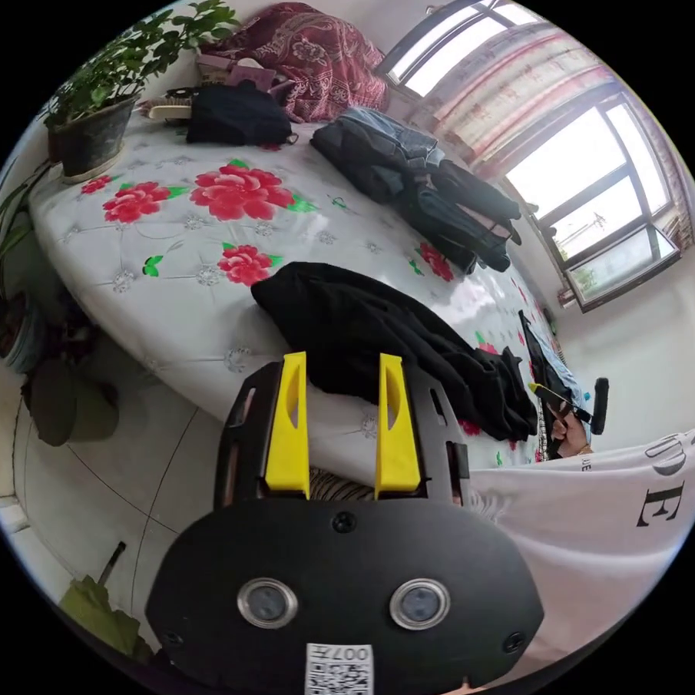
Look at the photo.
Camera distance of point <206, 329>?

22.6 centimetres

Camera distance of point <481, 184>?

47.1 centimetres

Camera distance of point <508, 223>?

49.3 centimetres

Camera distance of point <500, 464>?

42.5 centimetres

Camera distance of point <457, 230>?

56.2 centimetres

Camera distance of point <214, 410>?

23.0 centimetres

